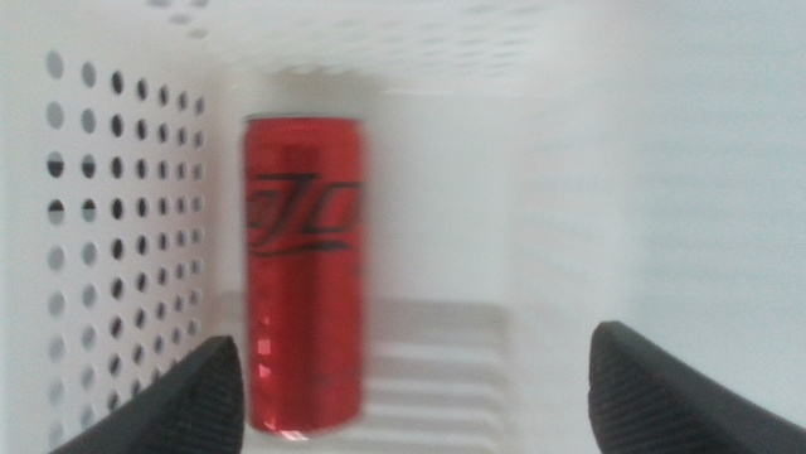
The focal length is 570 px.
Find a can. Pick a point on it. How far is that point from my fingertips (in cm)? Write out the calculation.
Where the fingertips would meet: at (421, 375), depth ≈ 11.9 cm
Can: at (302, 264), depth ≈ 23.4 cm
Forward = object depth - fingertip depth = 23.4 - 11.9 = 11.5 cm
Right of the fingertips ≈ -4.5 cm
Down from the fingertips ≈ -1.6 cm
Distance = √(forward² + right² + down²) = √(11.5² + (-4.5)² + (-1.6)²) = 12.5 cm
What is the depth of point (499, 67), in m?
0.269
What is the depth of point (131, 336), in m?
0.229
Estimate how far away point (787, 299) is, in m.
0.297
